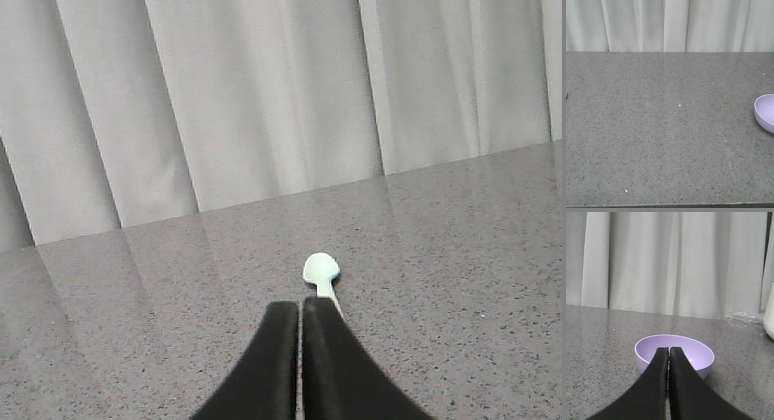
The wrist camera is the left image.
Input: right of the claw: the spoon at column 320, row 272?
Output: Yep.
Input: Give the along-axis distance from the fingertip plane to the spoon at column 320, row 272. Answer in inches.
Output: 12.5
